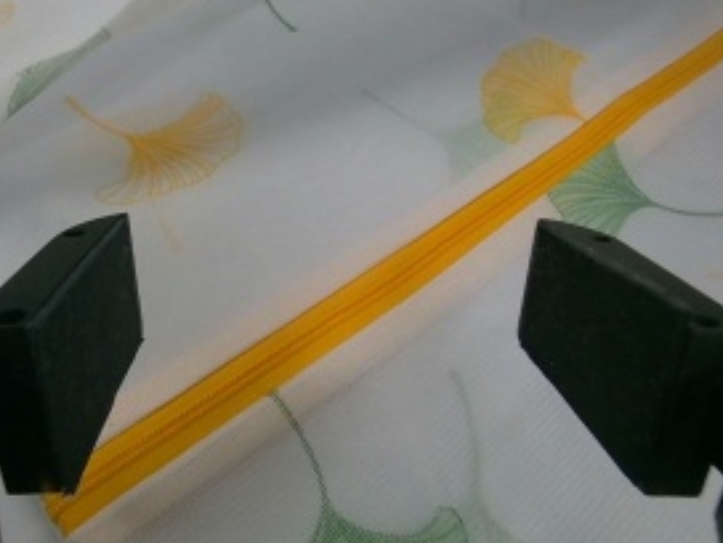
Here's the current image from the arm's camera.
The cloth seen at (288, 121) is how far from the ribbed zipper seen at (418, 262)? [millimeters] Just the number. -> 64
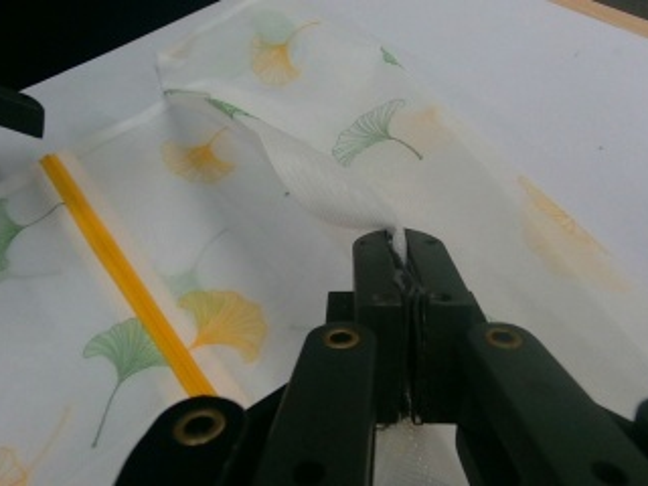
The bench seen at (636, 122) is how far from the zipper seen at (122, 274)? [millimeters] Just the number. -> 329
